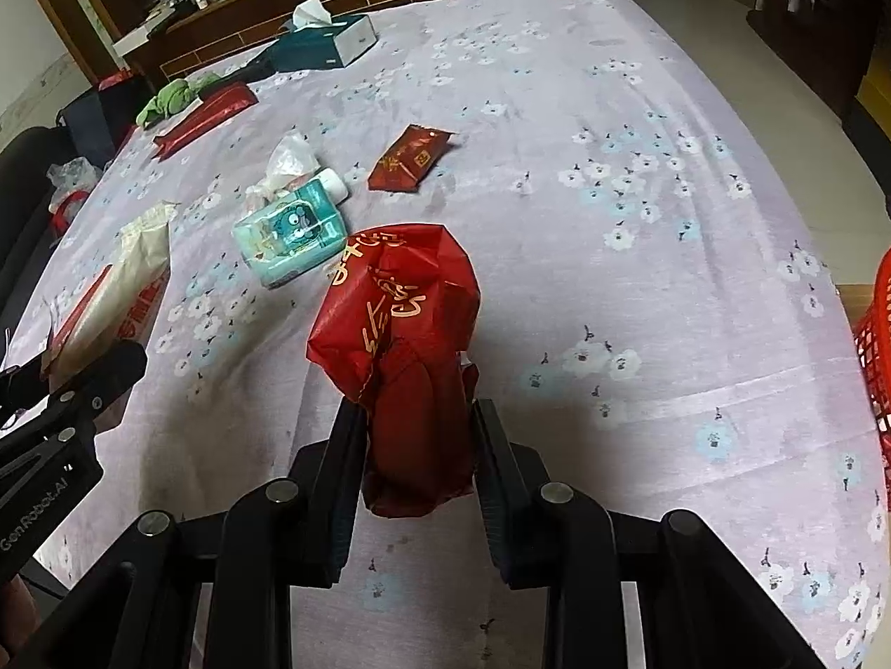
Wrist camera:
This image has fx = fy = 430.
Query: Which of the small white bottle at <331, 181> or the long red packet at <208, 111> could a straight wire from the camera reach only using the longer length?
Result: The long red packet.
Query: Suppose the small white bottle at <331, 181> and the long red packet at <208, 111> were shifted, keeping their distances from the camera, so it looked straight through both. Which would be at the back, the long red packet at <208, 111> or the small white bottle at <331, 181>?
Result: The long red packet.
Query: In a left-to-right mirrored copy of this picture, which half holds the teal wipes pack: right or left?
Result: Right.
Query: Would turning the camera right reduce the error in centring the long red packet at <208, 111>?
Result: No.
